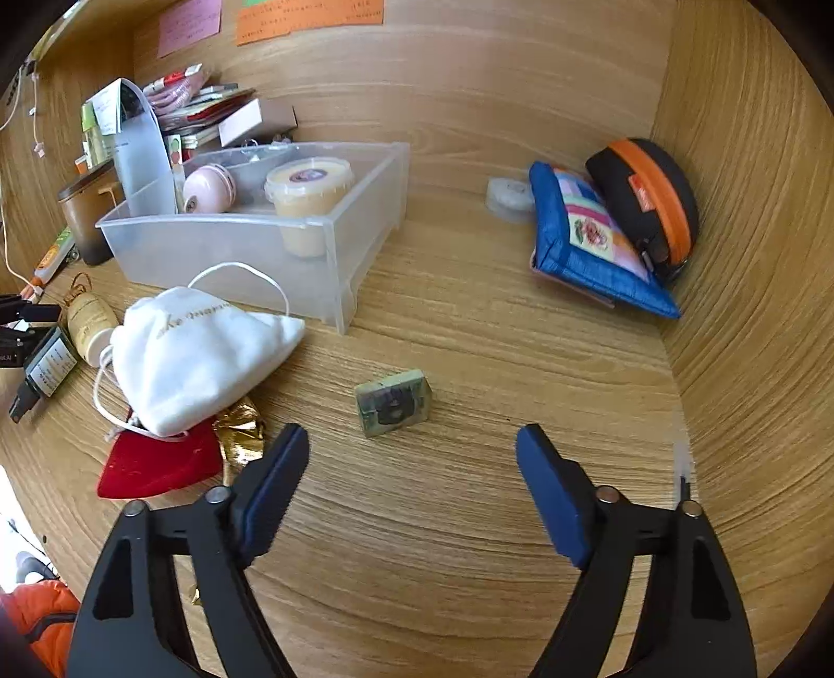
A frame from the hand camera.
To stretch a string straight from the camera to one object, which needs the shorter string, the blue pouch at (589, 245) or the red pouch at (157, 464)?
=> the red pouch
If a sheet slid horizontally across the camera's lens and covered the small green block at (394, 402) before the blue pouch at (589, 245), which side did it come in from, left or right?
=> left
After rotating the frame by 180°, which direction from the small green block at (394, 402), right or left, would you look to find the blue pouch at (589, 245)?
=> left
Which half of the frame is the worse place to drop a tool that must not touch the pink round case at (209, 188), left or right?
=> left
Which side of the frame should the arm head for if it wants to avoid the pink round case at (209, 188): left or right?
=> right
